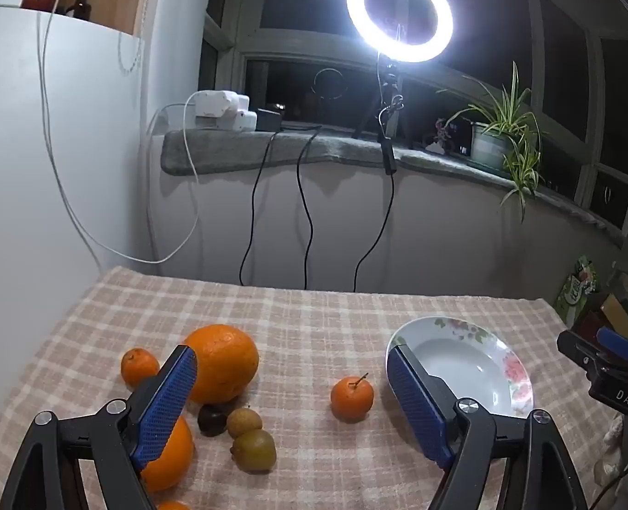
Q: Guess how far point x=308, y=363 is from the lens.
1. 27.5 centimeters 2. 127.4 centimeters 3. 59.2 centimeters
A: 1
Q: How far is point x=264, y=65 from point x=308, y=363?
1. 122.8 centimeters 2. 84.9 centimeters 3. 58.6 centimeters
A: 1
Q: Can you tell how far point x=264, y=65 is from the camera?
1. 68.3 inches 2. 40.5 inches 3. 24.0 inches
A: 2
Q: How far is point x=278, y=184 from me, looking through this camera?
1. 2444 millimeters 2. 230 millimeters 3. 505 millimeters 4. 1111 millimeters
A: 3
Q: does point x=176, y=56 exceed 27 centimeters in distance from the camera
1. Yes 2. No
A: 1
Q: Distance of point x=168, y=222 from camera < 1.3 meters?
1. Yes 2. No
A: 1
